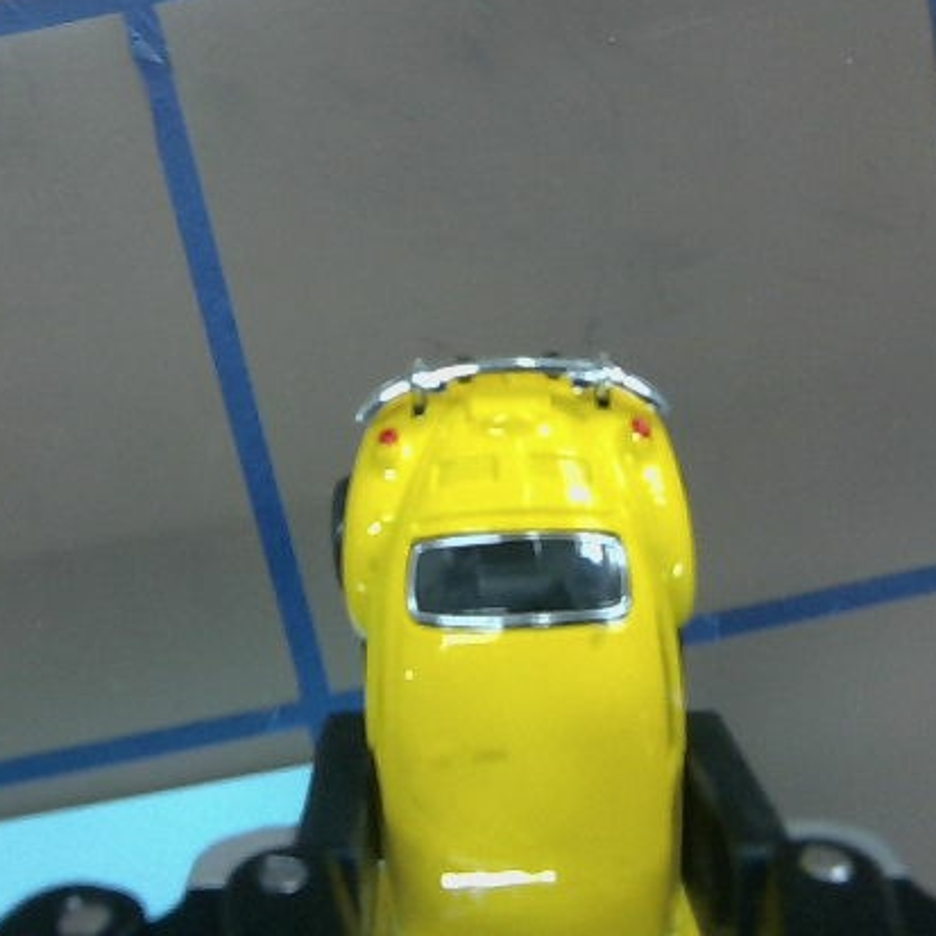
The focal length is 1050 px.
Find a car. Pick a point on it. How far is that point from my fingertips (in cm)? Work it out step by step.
Where the fingertips would meet: pixel (524, 778), depth ≈ 16.0 cm
Car: pixel (513, 522), depth ≈ 12.7 cm
Forward = object depth − fingertip depth = 12.7 − 16.0 = -3.3 cm
Right of the fingertips ≈ -0.4 cm
Down from the fingertips ≈ -4.3 cm
Total distance = √(forward² + right² + down²) = √((-3.3)² + (-0.4)² + (-4.3)²) = 5.4 cm
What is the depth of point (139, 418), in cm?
33.5
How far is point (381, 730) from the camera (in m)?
0.127
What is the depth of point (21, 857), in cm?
33.1
